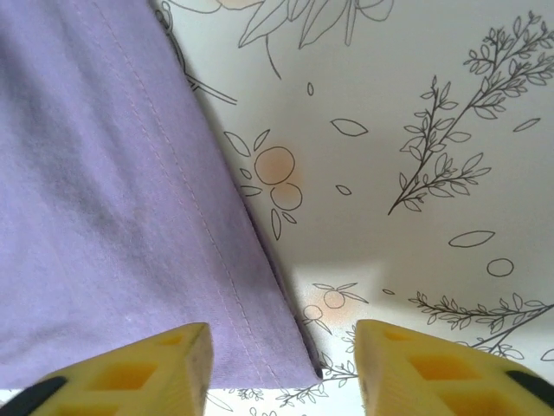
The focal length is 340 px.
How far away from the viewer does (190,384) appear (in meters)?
0.074

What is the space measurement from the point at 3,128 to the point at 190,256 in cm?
8.7

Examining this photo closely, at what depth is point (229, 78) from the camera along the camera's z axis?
0.319ft

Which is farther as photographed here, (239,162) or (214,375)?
(214,375)

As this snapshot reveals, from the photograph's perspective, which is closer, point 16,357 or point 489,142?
point 489,142

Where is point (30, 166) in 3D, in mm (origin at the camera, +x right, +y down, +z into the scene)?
(-94, -15, 127)

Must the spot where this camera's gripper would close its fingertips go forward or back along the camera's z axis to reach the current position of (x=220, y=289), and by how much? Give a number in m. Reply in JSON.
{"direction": "forward", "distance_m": 0.024}

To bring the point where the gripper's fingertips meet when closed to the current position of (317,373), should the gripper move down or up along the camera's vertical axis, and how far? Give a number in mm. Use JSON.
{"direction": "down", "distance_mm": 21}

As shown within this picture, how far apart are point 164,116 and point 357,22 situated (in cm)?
6.1

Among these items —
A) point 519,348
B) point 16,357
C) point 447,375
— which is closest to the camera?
point 447,375

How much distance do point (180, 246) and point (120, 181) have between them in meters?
0.031

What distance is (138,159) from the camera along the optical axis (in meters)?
0.112

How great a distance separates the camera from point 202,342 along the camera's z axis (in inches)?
3.27

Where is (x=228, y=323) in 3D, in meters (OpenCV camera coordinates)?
(-0.018, 0.042, 0.121)

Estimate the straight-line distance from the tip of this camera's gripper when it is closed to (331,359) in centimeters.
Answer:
3.1

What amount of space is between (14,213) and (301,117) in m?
0.124

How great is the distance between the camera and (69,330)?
0.146 meters

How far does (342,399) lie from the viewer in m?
0.117

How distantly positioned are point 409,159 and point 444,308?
0.046 metres

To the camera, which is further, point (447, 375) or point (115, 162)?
point (115, 162)

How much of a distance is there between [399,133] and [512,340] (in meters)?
0.068

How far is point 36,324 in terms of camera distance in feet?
0.495

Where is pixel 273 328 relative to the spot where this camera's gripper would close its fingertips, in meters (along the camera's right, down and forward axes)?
(-0.003, 0.006, 0.023)

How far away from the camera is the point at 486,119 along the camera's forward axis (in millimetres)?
83

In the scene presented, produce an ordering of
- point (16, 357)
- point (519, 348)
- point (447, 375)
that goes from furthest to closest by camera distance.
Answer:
point (16, 357) > point (519, 348) > point (447, 375)

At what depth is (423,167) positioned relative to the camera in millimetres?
90

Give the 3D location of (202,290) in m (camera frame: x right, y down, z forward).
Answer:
(-0.027, 0.029, 0.120)
